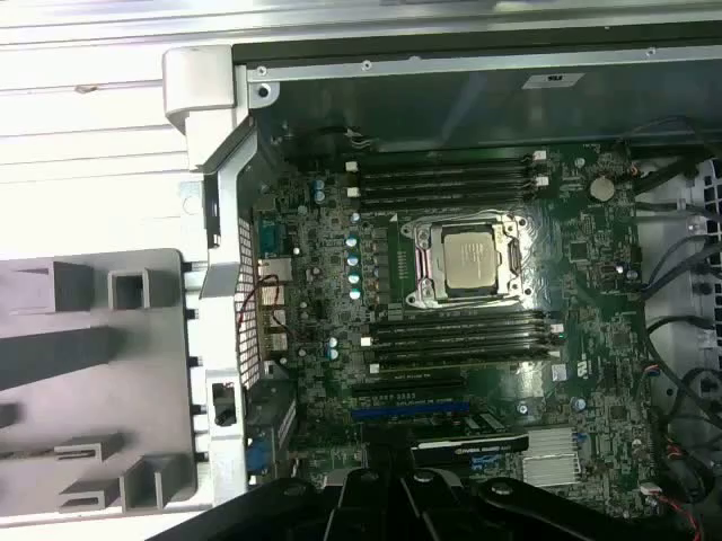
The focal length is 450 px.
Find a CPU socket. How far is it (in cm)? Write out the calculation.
Pixel: (467, 256)
Edges: (415, 264), (520, 257)
Apparent size = √((520 - 415)² + (264 - 257)²) = 105 px
True size ≈ 8.4 cm
Distance from the camera = focal length × true size / apparent size = 450 × 8.4 / 105 = 36.0 cm
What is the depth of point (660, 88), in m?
0.255
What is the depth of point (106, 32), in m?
0.380
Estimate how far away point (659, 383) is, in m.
0.360
